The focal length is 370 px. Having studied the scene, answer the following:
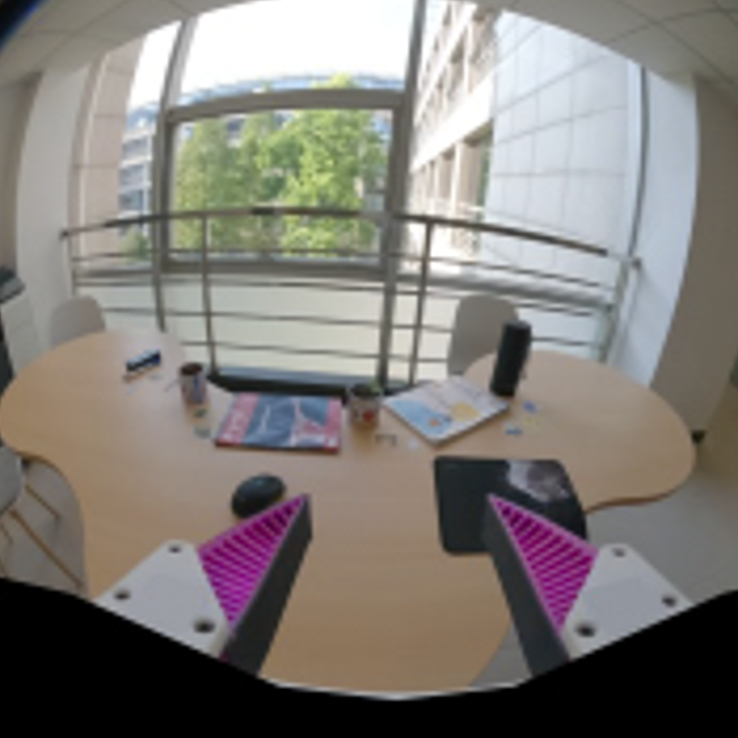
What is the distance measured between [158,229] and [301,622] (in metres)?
2.361

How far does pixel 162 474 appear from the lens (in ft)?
2.100

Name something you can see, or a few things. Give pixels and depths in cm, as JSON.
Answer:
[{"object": "round wooden table", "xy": [369, 487], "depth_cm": 67.1}, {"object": "cup", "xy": [191, 385], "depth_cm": 83.8}, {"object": "book", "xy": [449, 411], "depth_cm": 89.8}, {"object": "dark mouse", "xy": [255, 495], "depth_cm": 58.7}]

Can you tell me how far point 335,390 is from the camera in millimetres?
2249

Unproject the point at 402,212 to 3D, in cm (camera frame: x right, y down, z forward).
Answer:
(17.2, -84.5, 187.1)

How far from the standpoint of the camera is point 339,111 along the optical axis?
66.96 inches

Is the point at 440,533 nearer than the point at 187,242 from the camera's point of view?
Yes

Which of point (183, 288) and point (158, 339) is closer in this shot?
point (158, 339)

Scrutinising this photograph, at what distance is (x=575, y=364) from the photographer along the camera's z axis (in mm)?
1220

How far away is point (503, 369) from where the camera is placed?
96.8 centimetres

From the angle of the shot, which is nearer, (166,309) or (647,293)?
(647,293)

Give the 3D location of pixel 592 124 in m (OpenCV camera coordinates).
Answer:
(1.729, -1.959, 2.017)

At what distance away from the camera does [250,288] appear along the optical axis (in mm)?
2113

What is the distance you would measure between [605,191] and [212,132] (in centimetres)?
270.2

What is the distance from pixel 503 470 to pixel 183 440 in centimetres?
69.9

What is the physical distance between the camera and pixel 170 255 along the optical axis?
6.830 feet

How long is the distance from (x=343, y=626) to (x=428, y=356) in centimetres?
189.2

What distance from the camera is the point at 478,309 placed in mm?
1670
